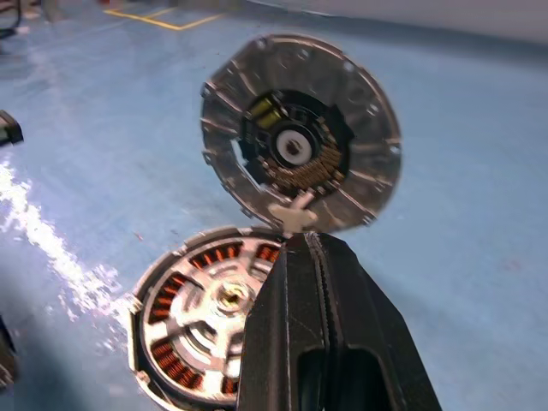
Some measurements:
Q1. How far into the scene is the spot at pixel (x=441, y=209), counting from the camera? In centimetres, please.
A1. approximately 24.0cm

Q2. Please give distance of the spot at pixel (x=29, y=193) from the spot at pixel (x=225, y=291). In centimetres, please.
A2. approximately 23.8cm

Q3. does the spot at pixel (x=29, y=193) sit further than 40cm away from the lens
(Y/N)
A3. N

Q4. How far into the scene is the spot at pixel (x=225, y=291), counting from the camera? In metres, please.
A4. approximately 0.161m

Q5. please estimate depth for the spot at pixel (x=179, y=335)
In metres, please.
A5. approximately 0.148m

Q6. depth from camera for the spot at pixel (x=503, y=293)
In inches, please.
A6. approximately 7.4in

